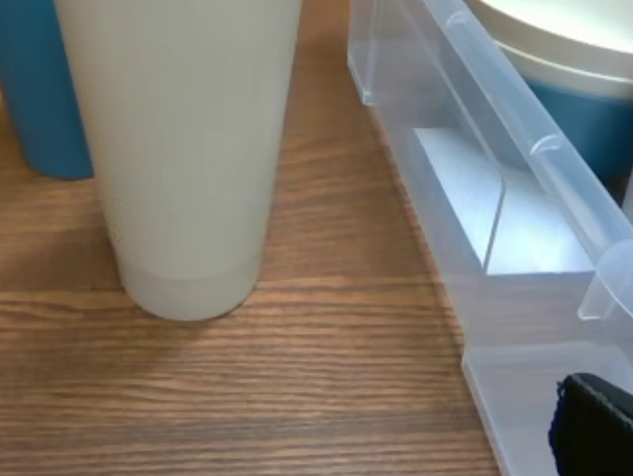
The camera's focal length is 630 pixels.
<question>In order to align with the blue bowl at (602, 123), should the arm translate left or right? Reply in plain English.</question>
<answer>It's right for the blue bowl at (602, 123).</answer>
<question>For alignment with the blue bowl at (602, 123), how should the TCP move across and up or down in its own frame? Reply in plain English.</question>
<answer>The gripper should go 178mm to the right and 46mm down.</answer>
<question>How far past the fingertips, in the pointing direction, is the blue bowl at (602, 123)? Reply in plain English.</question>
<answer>Roughly 225mm.</answer>
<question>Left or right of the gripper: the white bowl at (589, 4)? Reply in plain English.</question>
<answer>Right for the white bowl at (589, 4).</answer>
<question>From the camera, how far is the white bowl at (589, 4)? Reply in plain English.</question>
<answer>Close to 418mm.</answer>
